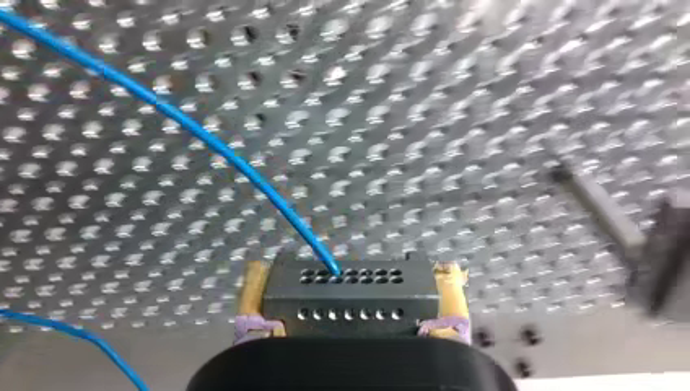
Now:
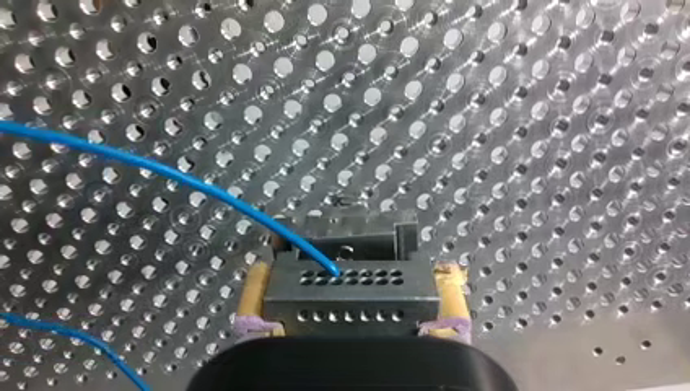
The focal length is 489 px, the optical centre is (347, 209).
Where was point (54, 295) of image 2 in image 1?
[235, 236]
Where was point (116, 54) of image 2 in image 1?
out of view
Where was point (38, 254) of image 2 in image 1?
[228, 192]
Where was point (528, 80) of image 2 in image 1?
out of view
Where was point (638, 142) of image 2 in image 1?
out of view
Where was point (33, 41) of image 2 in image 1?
out of view
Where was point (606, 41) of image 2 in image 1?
out of view
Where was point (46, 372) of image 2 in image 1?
[202, 311]
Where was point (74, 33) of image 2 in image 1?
out of view
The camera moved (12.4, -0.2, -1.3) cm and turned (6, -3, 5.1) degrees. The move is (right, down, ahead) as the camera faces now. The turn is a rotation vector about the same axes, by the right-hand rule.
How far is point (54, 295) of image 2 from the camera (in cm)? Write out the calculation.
Match in image 1: (235, 236)
Lens distortion: small
Without the rotation = (235, 236) rotated by (-6, 3, -5.1) degrees = (266, 296)
Disparity in x = 266 - 54 = 212 px
Pixels from centre = 266 - 347 = -81 px
Depth = (focal length * move right - pixels from centre * move ahead) / disparity = (489 * 12.4 - (-81) * (-1.3)) / 212 = (6063.6 - 105.3) / 212 = 5958.3 / 212 = 28.1 cm
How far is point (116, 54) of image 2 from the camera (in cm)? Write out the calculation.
Match in image 1: out of view, so can't triangulate
Depth ~ 22.8 cm
